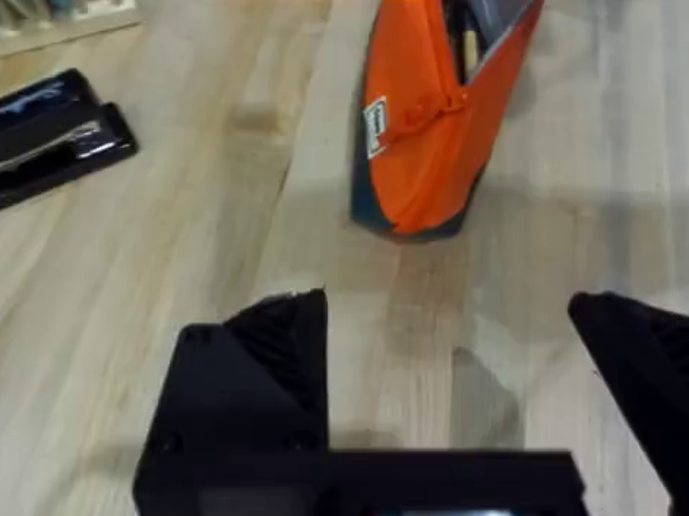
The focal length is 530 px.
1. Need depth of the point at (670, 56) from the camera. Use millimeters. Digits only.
462
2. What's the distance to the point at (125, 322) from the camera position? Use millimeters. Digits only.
322
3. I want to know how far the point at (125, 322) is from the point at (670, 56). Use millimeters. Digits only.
482
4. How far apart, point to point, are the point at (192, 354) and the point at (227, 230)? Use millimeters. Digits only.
228
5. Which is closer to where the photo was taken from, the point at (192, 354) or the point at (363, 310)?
point at (192, 354)
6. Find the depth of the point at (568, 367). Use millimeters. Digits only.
342
